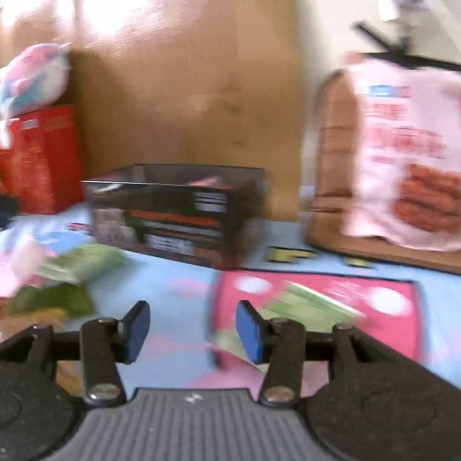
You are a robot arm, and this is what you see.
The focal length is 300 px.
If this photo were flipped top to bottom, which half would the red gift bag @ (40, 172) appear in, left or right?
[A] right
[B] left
B
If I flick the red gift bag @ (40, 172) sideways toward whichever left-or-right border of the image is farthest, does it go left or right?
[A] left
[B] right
B
